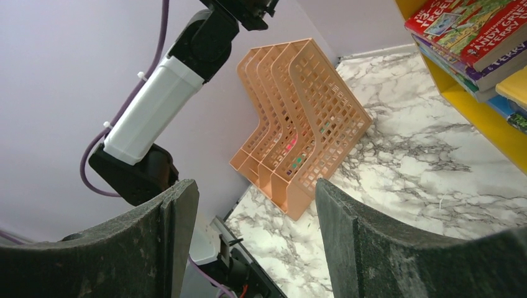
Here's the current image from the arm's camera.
Input: How far must I translate sideways so my jaws align with the mustard yellow book at <511, 88>?
Output: Right 269 mm.
Input: From the fingertips, how far forward (along the gripper axis) is the mustard yellow book at <511, 88>?
Output: Approx. 153 mm.
